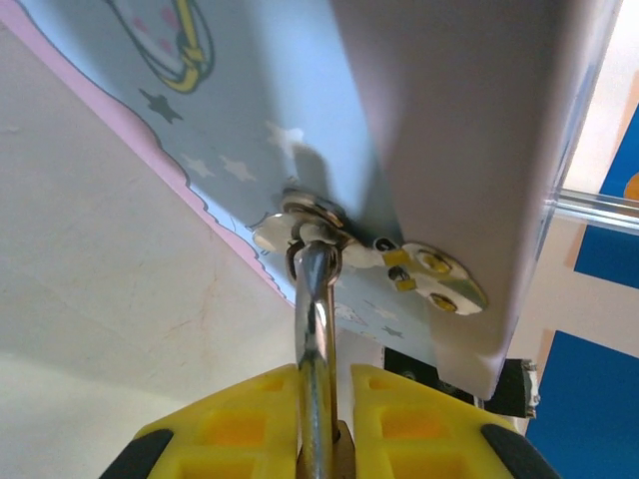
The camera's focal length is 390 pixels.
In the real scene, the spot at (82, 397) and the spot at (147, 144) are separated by 0.06 meters, point to point.
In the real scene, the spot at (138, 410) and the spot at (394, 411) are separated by 0.07 meters, point to point.
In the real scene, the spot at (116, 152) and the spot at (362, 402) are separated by 0.07 meters, point to point.
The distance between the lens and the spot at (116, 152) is 0.08 meters.
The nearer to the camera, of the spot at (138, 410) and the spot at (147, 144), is the spot at (147, 144).
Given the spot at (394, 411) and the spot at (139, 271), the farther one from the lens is the spot at (139, 271).
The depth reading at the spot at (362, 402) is 0.07 meters.
